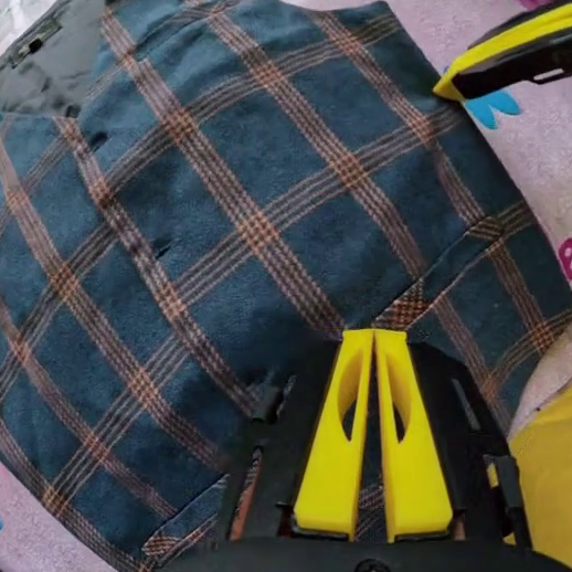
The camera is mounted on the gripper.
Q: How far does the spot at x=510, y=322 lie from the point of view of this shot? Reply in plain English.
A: It's 18.5 centimetres away.
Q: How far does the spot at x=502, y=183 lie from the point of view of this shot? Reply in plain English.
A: It's 19.0 centimetres away.
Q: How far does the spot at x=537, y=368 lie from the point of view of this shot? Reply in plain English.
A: It's 18.9 centimetres away.
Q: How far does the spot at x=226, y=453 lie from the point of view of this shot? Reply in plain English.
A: It's 17.5 centimetres away.
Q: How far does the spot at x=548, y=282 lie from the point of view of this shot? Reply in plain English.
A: It's 18.6 centimetres away.
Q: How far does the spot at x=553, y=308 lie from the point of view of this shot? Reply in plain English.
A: It's 18.5 centimetres away.
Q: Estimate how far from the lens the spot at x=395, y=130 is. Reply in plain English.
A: It's roughly 18.9 centimetres from the lens.
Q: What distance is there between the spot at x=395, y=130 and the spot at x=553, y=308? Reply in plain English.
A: My estimate is 18.5 centimetres.
